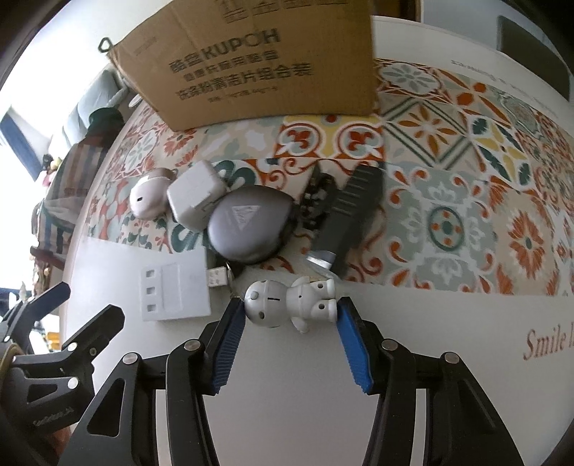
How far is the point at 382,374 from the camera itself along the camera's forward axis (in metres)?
0.064

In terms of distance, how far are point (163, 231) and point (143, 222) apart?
4.0cm

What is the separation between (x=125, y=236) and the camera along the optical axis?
200 mm

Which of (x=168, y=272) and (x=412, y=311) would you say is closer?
(x=412, y=311)

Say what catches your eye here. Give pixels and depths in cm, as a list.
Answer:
- white charger (196, 195): 14.5 cm
- silver case (147, 197): 16.8 cm
- dark grey case (248, 222): 13.0 cm
- white foam tray (174, 292): 14.2 cm
- white table (287, 412): 11.5 cm
- patterned mat (448, 222): 12.4 cm

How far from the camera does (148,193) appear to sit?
16.8 cm

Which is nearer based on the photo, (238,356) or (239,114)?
(238,356)

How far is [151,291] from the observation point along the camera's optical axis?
14.8 cm

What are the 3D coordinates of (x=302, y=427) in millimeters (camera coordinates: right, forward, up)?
(8, 110, -119)

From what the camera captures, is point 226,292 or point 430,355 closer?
point 430,355

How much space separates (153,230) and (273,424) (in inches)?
7.86

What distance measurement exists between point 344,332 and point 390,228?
76 millimetres

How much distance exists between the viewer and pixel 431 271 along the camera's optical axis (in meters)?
0.120

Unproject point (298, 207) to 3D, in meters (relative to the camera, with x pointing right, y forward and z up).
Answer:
(0.005, 0.138, 0.025)

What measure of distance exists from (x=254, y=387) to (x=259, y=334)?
1.51 inches

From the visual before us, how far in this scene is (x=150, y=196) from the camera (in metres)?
0.168

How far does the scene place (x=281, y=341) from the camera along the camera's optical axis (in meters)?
0.131

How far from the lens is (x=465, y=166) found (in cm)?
13.2
